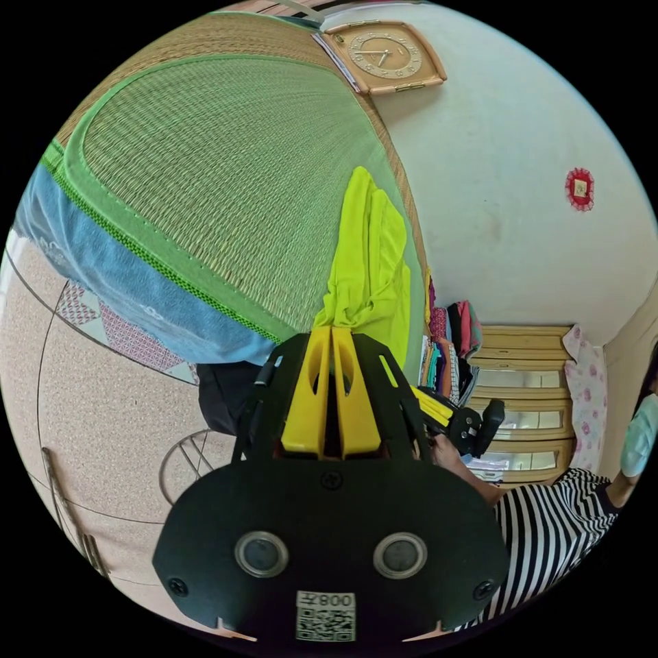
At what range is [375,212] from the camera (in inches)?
12.57

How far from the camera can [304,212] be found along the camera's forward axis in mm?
200

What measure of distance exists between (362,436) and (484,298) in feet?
6.588

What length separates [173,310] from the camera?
0.123 meters

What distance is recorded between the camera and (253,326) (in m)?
0.148

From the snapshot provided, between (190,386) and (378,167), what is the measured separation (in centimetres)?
98.9

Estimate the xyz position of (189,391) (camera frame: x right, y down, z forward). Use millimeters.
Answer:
(-534, 210, 586)

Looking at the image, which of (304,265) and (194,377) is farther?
(194,377)

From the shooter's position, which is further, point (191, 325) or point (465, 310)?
point (465, 310)

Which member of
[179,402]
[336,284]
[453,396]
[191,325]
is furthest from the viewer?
[453,396]

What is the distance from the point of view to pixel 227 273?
0.127 meters

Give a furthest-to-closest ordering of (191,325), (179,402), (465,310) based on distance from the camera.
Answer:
(465,310) > (179,402) > (191,325)

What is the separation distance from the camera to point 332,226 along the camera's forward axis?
253mm

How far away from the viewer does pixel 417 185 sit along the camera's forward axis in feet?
2.689

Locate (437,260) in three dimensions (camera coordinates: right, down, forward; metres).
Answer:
(0.807, -0.569, 1.269)

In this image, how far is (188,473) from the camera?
0.527 metres

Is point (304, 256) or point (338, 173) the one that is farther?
point (338, 173)

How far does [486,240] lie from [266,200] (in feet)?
4.786

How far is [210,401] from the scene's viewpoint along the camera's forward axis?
291 mm

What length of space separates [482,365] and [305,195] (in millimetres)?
2165

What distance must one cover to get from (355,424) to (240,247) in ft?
0.487

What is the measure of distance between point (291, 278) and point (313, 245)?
0.201 feet

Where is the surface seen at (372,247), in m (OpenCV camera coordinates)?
(0.069, -0.149, 0.302)
